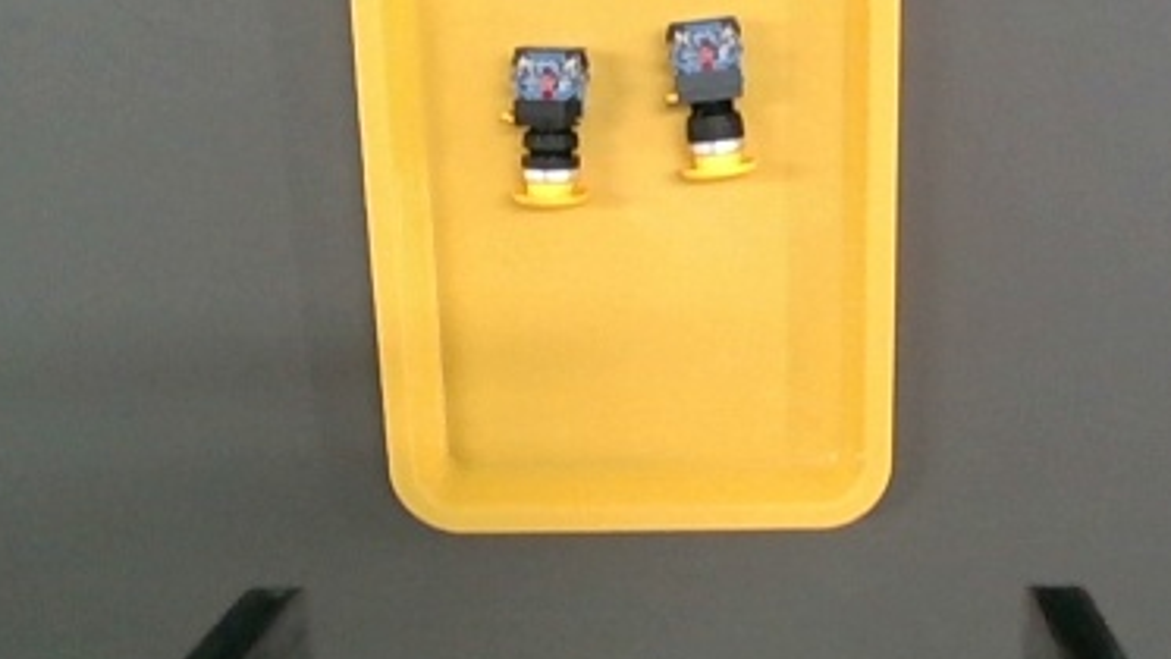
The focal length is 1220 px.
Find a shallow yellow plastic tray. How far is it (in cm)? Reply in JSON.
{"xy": [657, 356], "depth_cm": 65.9}
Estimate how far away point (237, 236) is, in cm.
64.5
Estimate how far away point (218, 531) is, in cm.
68.3
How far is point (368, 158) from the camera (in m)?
0.607
